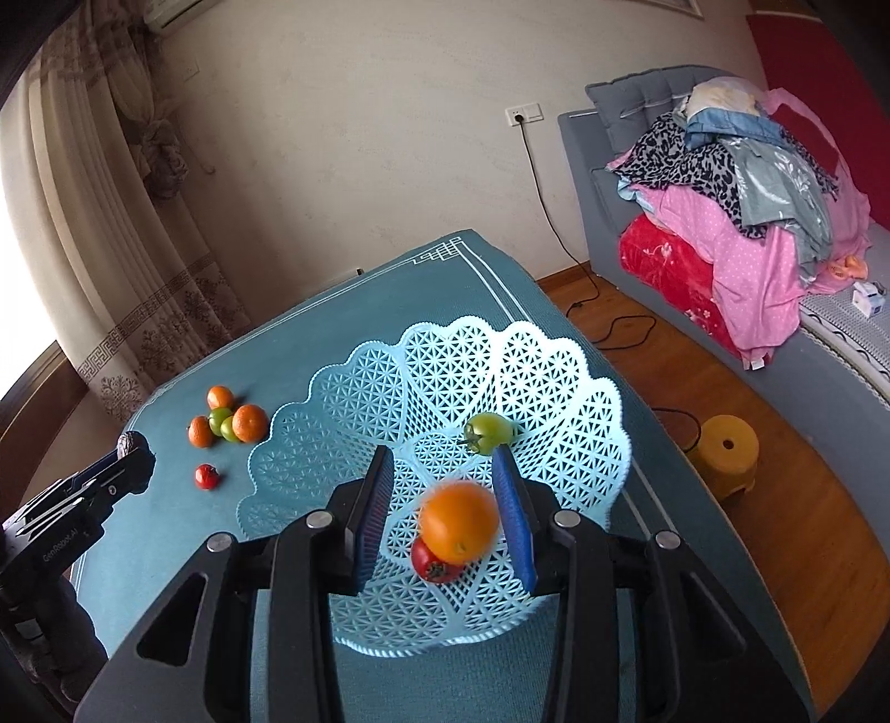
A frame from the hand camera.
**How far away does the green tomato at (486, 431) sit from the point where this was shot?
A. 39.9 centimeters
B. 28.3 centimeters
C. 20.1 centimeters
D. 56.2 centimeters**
C.

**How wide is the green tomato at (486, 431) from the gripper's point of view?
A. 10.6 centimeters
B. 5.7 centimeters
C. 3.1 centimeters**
C.

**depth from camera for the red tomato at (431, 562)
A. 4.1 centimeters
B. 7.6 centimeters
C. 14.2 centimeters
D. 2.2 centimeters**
C.

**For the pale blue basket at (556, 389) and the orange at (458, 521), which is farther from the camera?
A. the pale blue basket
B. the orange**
A.

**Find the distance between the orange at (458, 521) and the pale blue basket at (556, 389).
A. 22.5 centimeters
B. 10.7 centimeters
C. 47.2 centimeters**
B.

